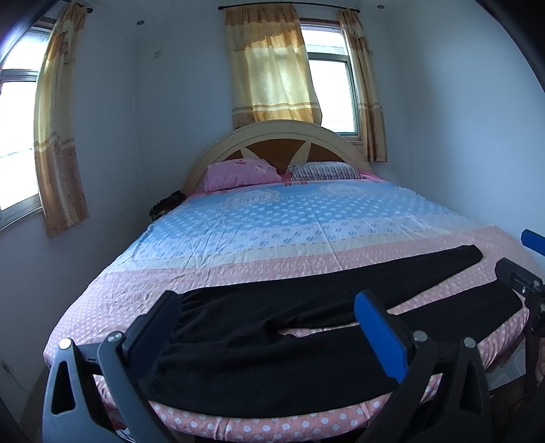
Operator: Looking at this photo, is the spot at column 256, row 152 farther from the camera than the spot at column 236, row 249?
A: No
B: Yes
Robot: B: Yes
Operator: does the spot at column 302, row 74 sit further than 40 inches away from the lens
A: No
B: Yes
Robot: B: Yes
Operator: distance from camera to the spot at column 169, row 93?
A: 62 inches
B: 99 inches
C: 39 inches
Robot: A: 62 inches
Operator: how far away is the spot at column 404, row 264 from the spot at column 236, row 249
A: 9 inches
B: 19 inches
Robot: B: 19 inches
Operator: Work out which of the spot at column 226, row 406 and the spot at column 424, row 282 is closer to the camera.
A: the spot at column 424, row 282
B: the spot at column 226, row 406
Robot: B: the spot at column 226, row 406
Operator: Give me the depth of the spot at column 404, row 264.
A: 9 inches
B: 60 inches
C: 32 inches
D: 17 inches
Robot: D: 17 inches
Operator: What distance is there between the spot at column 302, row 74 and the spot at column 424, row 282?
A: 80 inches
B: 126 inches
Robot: A: 80 inches
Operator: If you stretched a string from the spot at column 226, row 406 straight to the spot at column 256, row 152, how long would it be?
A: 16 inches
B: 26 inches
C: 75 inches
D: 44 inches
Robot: C: 75 inches
